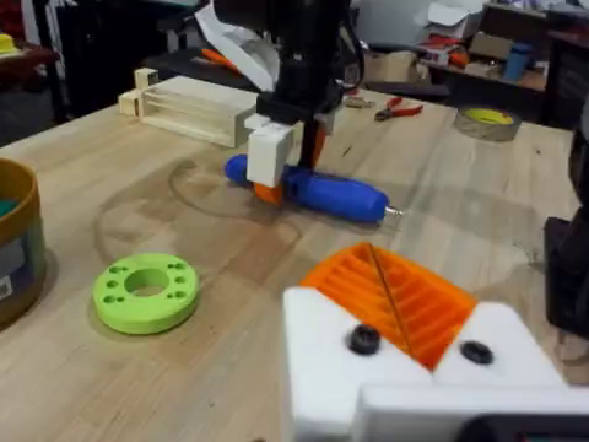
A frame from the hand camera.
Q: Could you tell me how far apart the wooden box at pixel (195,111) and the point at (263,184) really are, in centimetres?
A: roughly 27.2 cm
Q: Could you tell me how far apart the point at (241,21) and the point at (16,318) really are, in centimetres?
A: roughly 33.9 cm
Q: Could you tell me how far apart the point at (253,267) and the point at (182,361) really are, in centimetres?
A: roughly 13.0 cm
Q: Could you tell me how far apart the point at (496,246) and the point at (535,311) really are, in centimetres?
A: roughly 10.2 cm
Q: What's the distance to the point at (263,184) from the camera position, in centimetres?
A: The depth is 48.4 cm.
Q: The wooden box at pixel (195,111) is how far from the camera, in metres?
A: Roughly 0.689 m.
